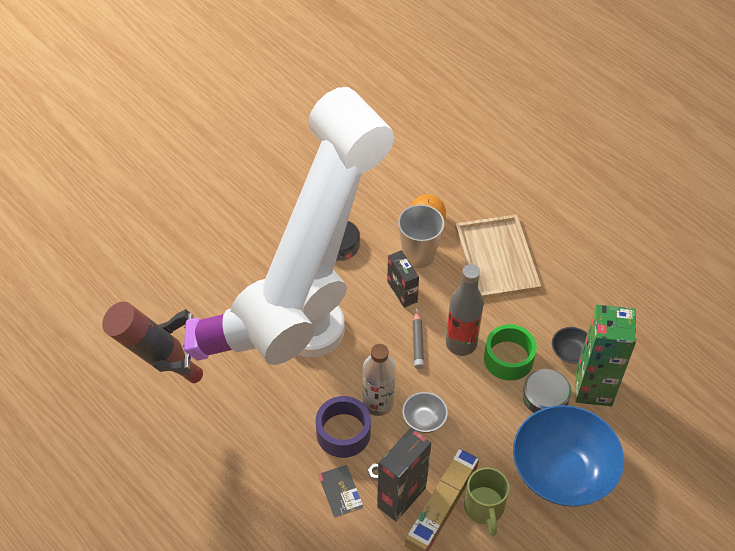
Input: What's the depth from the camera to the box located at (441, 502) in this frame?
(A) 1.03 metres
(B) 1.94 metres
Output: B
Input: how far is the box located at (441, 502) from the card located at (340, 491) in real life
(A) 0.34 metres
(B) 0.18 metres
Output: B
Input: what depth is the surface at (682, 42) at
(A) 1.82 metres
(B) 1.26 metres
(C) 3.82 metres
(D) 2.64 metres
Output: D
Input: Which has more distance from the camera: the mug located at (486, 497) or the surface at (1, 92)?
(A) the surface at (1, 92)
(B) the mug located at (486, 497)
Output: A
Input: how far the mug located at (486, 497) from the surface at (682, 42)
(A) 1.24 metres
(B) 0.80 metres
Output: A
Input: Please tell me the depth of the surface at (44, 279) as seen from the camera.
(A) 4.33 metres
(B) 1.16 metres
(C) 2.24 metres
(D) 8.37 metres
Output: C
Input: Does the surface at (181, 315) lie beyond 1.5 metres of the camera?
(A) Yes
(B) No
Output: A
